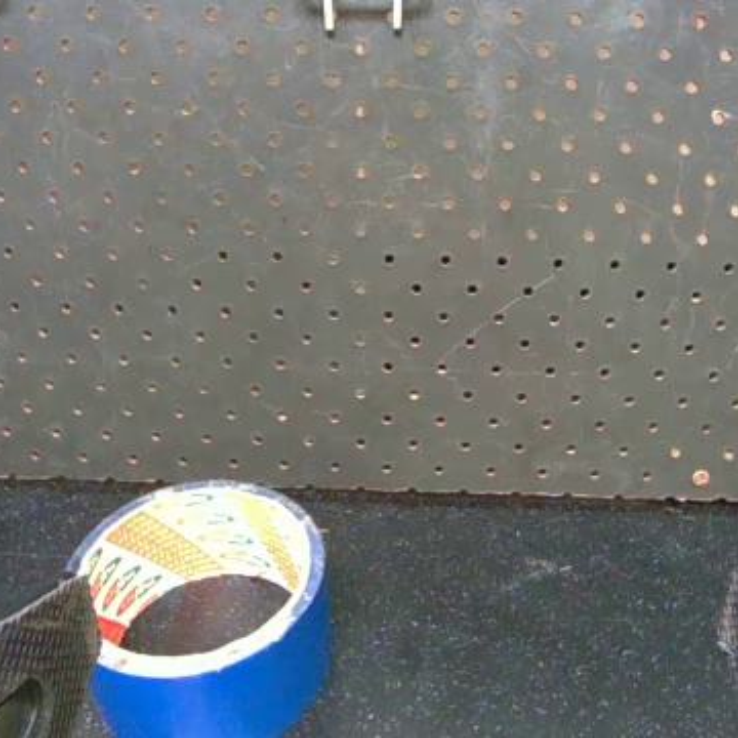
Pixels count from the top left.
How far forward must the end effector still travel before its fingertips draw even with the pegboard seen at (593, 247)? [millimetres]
217 millimetres
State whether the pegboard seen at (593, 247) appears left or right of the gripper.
right
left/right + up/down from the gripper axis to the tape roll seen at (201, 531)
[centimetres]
9 centimetres left, 11 centimetres down
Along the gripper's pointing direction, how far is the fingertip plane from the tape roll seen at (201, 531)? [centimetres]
13 centimetres
